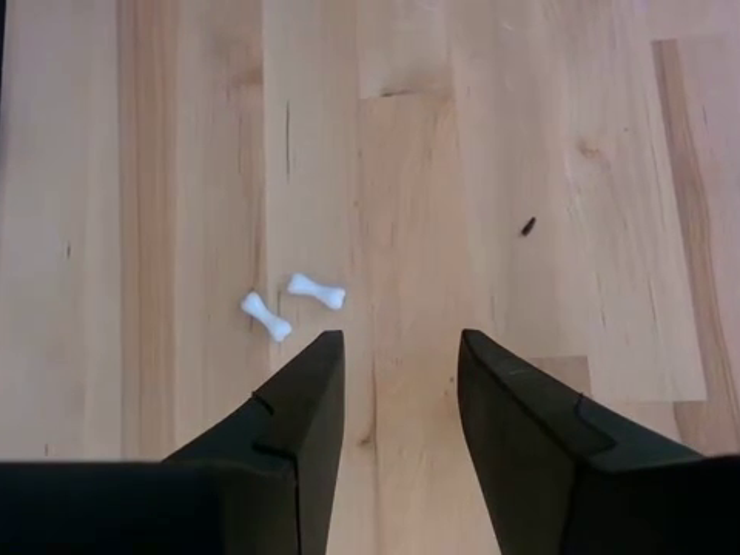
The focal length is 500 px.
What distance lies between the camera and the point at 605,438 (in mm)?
64

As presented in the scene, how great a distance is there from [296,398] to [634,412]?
175 mm

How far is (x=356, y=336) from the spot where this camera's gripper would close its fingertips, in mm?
108

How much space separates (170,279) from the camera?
0.751ft

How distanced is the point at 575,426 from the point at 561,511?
0.011m

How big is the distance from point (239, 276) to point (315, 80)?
98 mm

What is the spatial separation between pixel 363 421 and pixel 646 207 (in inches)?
5.88

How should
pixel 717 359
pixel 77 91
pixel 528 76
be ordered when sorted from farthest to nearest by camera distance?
pixel 77 91
pixel 528 76
pixel 717 359

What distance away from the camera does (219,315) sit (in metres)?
0.224

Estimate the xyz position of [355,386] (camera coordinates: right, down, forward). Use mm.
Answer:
(-6, 46, 213)

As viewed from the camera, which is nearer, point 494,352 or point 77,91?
point 494,352

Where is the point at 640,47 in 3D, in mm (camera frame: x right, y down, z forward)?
(120, -102, 222)

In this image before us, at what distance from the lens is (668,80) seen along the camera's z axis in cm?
21.9

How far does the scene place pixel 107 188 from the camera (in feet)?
0.785

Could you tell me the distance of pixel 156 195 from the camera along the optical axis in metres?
0.236

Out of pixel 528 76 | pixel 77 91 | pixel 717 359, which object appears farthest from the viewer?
pixel 77 91

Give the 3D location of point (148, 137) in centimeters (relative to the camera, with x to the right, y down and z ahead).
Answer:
(-10.7, -6.8, 24.1)

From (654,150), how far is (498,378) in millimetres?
180

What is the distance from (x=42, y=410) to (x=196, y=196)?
121mm

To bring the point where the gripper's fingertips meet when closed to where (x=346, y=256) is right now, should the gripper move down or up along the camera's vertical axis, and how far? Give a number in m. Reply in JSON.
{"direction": "up", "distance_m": 0.028}

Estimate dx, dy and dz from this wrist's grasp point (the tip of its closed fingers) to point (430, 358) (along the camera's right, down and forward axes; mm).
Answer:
(16, 16, 102)

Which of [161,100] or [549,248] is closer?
[549,248]

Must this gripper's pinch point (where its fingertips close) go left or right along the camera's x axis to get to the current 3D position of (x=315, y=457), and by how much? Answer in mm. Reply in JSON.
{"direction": "left", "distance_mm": 16}

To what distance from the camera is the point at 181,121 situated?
0.789 ft

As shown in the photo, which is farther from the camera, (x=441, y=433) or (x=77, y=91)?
(x=77, y=91)

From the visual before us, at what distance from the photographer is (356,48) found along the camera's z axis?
236 mm

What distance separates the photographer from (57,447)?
223mm
